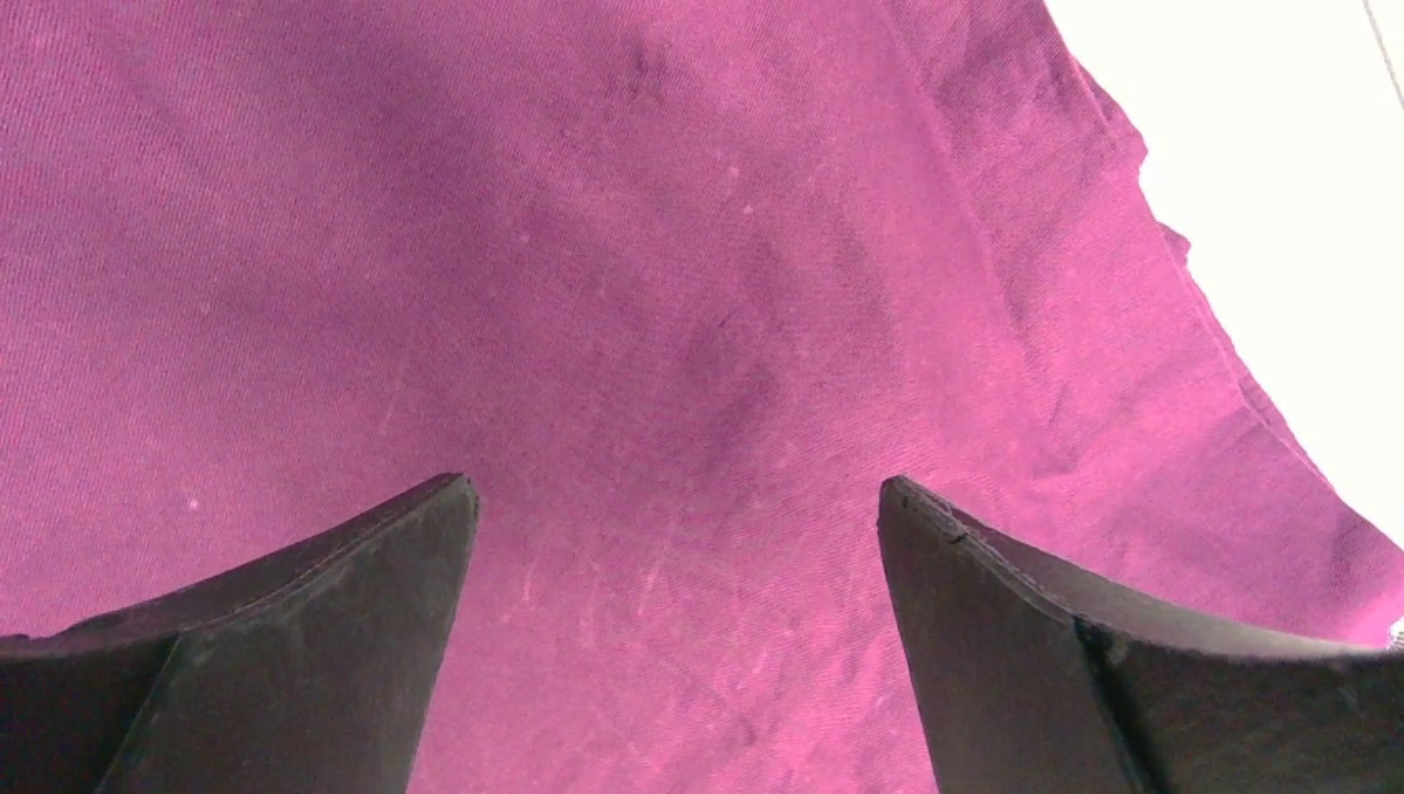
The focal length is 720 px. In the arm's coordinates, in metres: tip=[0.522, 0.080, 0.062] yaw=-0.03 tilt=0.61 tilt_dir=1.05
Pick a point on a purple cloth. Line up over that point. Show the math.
Purple cloth: pixel (684, 263)
Spot straight below the gripper: (627, 415)
Offset right in the picture: about 0.016 m
Offset up in the picture: about 0.038 m
Picture right, in the arm's axes = (cos(yaw), sin(yaw)) = (cos(-0.03), sin(-0.03)) = (1.000, -0.030)
Picture up, in the arm's axes = (-sin(yaw), cos(yaw)) = (0.030, 1.000)
Move = offset right * picture right + offset up * picture up = 0.016 * (1.000, -0.030) + 0.038 * (0.030, 1.000) = (0.017, 0.038) m
New position = tip + move = (0.522, 0.080) + (0.017, 0.038) = (0.539, 0.118) m
Distance to move = sqrt(0.017^2 + 0.038^2) = 0.042 m
Lined up already (within 0.02 m)? 0.042 >= 0.02, so no
